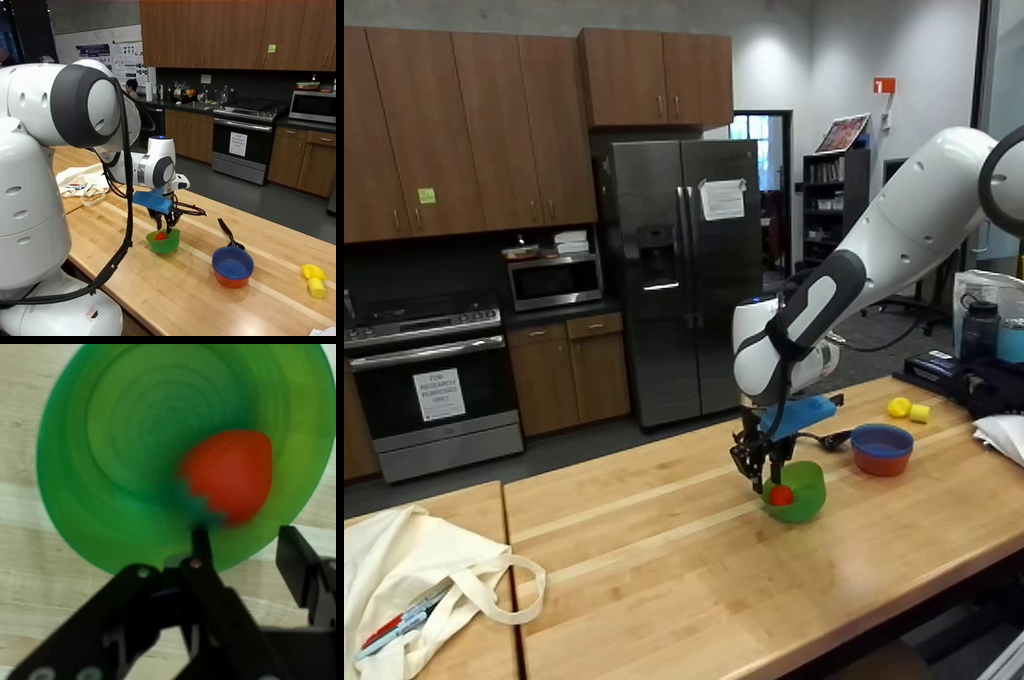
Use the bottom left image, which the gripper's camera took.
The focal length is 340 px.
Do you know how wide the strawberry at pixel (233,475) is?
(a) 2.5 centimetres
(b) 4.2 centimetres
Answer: b
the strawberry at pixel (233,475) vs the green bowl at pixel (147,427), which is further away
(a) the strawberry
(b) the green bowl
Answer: b
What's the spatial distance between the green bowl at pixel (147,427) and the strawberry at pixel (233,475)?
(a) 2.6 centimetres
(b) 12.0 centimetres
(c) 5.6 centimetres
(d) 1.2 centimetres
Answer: c
